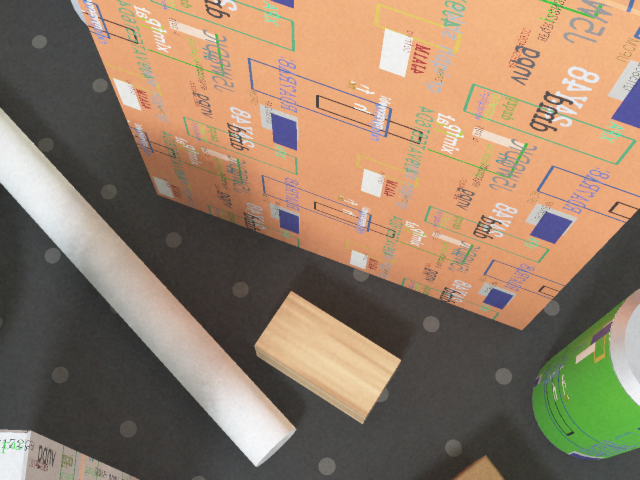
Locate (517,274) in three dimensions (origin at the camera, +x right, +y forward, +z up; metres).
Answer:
(0.082, 0.411, -0.014)

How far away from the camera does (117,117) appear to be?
0.514m

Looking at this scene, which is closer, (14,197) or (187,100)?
(187,100)

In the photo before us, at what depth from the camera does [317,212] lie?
1.421 feet

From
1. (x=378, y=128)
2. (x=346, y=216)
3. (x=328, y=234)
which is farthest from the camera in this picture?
(x=328, y=234)

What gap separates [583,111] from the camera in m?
0.270

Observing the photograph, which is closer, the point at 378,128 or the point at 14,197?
the point at 378,128

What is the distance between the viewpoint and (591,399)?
38.0 cm

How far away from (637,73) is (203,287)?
0.938ft

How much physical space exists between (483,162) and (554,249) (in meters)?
0.065

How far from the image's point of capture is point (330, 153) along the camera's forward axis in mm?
365

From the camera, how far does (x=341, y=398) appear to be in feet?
1.462

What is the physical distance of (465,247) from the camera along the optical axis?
0.404 meters

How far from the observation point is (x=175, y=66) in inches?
13.58

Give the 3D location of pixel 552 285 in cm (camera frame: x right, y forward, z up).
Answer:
(9.6, 40.7, -1.9)

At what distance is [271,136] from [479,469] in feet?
0.574

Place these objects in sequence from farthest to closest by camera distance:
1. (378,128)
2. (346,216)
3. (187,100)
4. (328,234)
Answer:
(328,234) → (346,216) → (187,100) → (378,128)

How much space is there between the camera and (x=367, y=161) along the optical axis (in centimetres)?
35.9

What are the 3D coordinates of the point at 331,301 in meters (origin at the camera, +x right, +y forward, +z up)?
(0.006, 0.486, -0.030)

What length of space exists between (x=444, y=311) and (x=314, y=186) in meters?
0.118

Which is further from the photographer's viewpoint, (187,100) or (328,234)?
(328,234)

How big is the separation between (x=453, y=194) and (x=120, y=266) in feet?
0.590

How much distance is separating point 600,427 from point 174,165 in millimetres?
215
